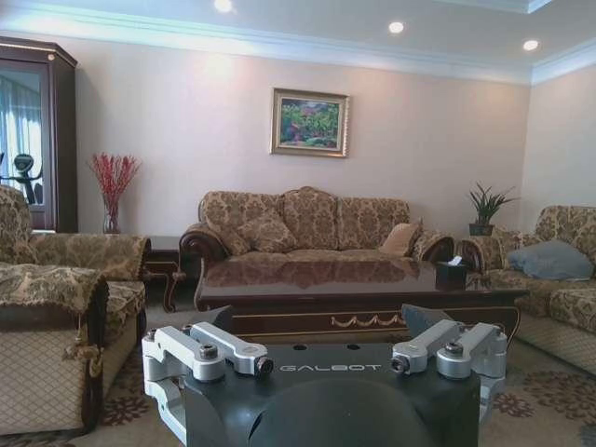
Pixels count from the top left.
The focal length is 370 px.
Compute the depth difference, the spot at (568, 148) minus the table located at (354, 291). Report lengths in meters.
1.91m

Determine the distance from the spot at (30, 126) to the table located at (354, 291). Report lengths in meters.
2.90m

Checking: how far is the spot at (154, 49) from my camera right now? Report lengths in meters.
3.35m

Can you estimate how far the spot at (74, 66) is from the spot at (249, 52)? Report lengths in meters.
1.55m

How far does the spot at (205, 157) lie from the point of view of this shot? Report lengths in meters.
3.53m

camera to the spot at (120, 62) distance pls
Report lengths in meters.
3.30m

I'm wondering how far the spot at (154, 49) is from the spot at (205, 157). Report lengths in meters.
1.07m

How far is the spot at (120, 62) away from the spot at (568, 148)? Report lengths in meters.
4.41m

